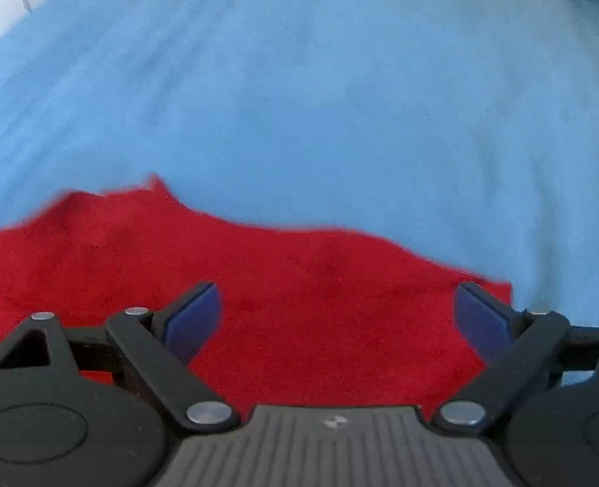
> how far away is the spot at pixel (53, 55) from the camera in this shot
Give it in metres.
0.565 m.
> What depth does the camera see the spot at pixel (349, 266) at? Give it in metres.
0.209 m.
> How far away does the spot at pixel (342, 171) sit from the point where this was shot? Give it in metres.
0.260 m.
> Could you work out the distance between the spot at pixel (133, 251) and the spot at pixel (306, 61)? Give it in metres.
0.241 m.
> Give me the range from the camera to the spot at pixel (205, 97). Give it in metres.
0.358 m.
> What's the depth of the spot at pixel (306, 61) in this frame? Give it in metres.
0.374 m.
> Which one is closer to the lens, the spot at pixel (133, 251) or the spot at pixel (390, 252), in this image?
The spot at pixel (390, 252).
